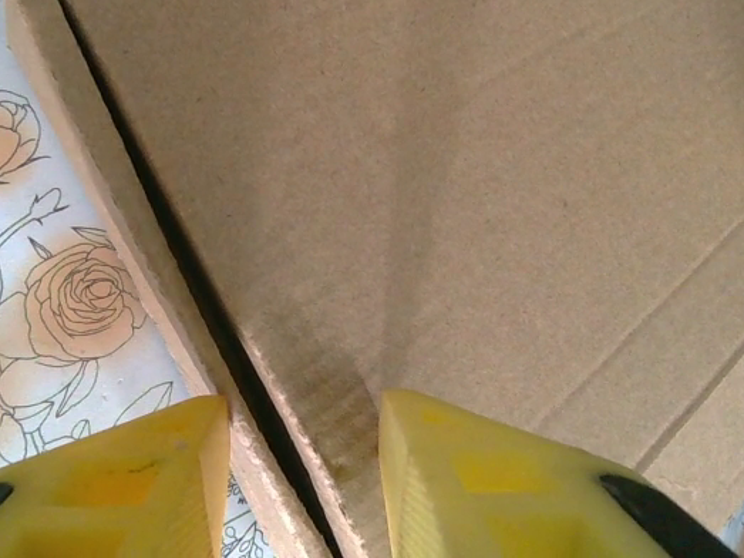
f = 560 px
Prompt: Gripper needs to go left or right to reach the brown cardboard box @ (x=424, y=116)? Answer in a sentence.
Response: Pretty sure it's right.

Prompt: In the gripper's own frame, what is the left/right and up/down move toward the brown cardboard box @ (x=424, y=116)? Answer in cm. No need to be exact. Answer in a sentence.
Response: You'd move 2 centimeters to the right and 4 centimeters up.

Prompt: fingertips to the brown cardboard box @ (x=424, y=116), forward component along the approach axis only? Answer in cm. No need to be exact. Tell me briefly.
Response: 4 centimeters from the fingertips.

